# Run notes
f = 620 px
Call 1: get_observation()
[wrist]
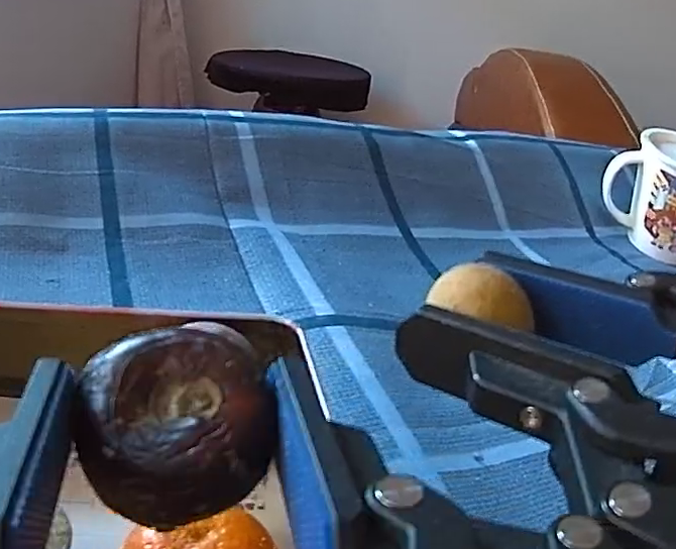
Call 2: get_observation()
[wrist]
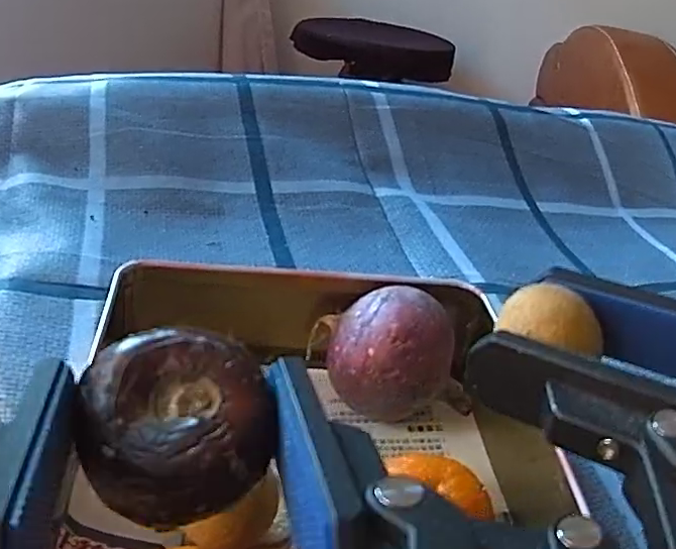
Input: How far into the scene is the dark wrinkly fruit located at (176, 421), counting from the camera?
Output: The dark wrinkly fruit located at (176, 421) sits about 105 mm away.
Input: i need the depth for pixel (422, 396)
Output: Around 223 mm.
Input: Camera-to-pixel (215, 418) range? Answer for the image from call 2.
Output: 107 mm, roughly.
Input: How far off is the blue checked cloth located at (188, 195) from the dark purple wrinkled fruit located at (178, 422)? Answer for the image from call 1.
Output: About 310 mm, straight-line.
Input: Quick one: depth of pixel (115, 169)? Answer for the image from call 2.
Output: Depth: 360 mm.
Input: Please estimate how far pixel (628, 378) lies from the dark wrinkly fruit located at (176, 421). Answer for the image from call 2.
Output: I'd say 89 mm.
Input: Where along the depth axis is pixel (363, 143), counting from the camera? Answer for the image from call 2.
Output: Maybe 433 mm.
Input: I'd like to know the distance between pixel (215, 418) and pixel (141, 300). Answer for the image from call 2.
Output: Approximately 136 mm.
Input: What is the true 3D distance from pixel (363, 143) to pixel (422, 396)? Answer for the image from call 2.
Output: The distance is about 251 mm.
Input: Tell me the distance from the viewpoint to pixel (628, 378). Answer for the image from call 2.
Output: I'd estimate 115 mm.
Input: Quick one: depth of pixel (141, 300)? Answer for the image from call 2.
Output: Pixel (141, 300) sits about 231 mm away.
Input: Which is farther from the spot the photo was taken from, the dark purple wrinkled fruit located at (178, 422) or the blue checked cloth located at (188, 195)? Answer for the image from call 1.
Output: That's the blue checked cloth.
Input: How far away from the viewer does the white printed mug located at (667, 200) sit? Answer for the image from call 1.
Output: The depth is 493 mm.
